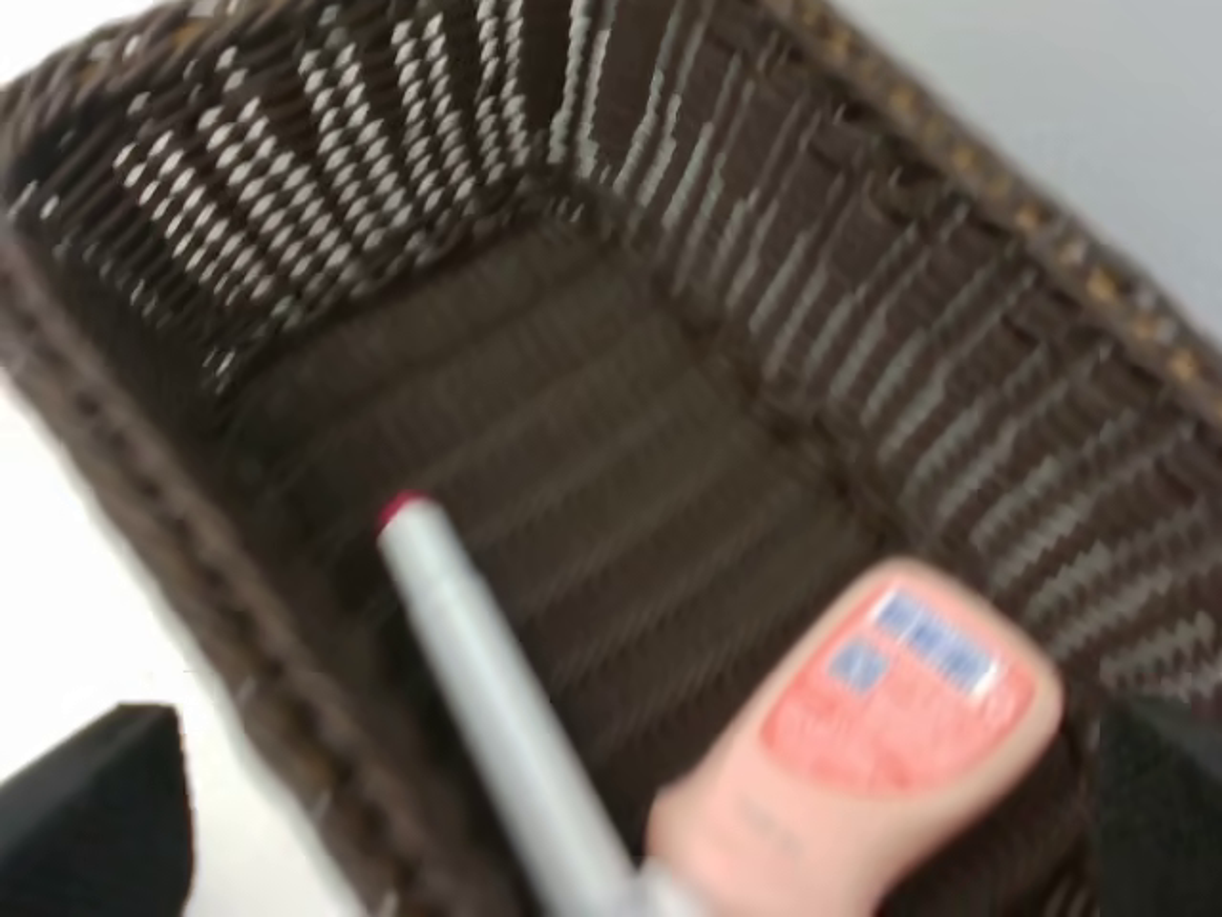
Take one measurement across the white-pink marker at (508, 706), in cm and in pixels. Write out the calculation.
Physical span ≈ 2.0 cm
Edge pixels: (458, 732), (542, 690)
Apparent span = √((542 - 458)² + (732 - 690)²) = 94 px
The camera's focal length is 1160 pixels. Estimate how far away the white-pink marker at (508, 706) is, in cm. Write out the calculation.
Depth = focal length × physical span / apparent span = 1160 × 2.0 / 94 = 24.7 cm
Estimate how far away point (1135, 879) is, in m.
0.115
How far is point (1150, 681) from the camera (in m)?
0.269
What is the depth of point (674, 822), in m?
0.244
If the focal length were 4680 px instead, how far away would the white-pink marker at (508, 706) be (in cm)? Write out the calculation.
Depth = focal length × physical span / apparent span = 4680 × 2.0 / 94 = 99.6 cm
